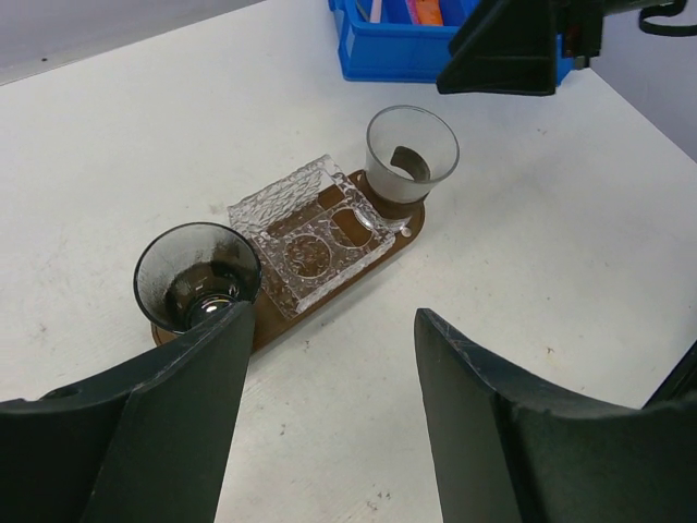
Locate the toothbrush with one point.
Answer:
[374,9]

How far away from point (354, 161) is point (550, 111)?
319 millimetres

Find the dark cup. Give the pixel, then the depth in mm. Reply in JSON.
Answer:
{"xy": [196, 278], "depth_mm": 336}

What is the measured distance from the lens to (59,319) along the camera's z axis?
0.383m

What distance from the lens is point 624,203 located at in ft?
1.868

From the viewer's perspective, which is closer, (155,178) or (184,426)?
(184,426)

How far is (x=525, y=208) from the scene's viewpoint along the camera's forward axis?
0.533 metres

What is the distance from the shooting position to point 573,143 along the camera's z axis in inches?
23.49

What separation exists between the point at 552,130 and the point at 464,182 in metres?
0.182

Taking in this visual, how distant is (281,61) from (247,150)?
0.152 metres

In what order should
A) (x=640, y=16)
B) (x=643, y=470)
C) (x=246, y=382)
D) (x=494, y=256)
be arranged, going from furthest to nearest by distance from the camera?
(x=494, y=256)
(x=246, y=382)
(x=640, y=16)
(x=643, y=470)

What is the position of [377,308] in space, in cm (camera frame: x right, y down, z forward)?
(3.2, 4.4, 44.4)

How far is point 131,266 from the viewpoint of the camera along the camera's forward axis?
41.4cm

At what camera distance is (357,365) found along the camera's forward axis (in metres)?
0.416

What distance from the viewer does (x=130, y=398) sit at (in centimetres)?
7.1

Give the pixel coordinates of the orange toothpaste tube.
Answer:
(427, 11)

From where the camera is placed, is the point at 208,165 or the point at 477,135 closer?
the point at 208,165

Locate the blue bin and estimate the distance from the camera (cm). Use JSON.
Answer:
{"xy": [398, 55], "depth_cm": 53.7}

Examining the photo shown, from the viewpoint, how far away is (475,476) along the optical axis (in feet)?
0.256

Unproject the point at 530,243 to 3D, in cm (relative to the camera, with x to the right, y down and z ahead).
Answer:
(22.2, -2.7, 51.4)

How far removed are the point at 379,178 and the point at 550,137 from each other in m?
0.357
